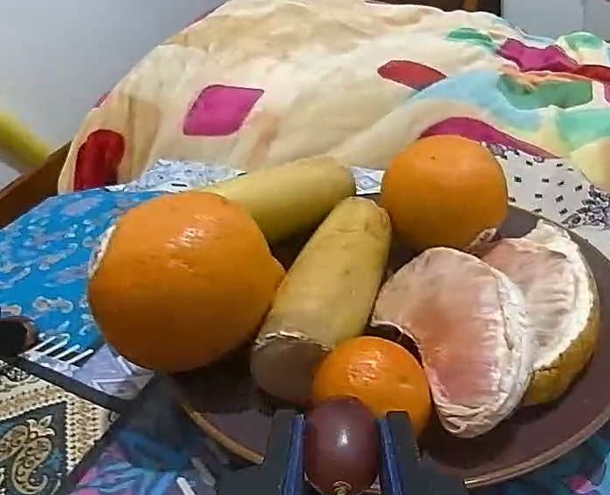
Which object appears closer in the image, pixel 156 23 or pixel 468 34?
pixel 468 34

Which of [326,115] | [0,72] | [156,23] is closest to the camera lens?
[326,115]

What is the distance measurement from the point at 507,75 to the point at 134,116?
0.50m

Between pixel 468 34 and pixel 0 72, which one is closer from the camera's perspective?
pixel 468 34

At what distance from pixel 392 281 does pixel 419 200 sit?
4.8 centimetres

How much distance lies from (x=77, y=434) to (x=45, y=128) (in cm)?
145.7

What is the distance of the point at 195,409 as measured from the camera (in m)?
0.17

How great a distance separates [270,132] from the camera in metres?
0.57

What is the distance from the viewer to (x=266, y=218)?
0.820 ft

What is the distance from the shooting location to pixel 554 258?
20.9 cm

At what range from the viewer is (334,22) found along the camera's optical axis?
2.677 feet

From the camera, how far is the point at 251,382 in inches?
7.84

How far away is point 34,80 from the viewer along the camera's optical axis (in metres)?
1.35

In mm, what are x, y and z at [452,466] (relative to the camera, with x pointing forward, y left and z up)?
(144, -43, -63)

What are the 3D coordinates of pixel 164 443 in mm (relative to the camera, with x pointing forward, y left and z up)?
(188, 53, -72)

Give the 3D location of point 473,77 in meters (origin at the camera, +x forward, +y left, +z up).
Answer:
(0.555, -0.182, 0.190)

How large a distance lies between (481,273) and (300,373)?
0.238 ft

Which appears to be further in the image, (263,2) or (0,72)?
(0,72)

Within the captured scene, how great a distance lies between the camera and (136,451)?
0.607 feet

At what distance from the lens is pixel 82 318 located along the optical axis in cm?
26.5

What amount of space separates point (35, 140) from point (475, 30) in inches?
45.82

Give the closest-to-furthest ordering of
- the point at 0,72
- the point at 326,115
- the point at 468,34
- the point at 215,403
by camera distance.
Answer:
the point at 215,403 → the point at 326,115 → the point at 468,34 → the point at 0,72

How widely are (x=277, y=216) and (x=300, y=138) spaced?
319 mm
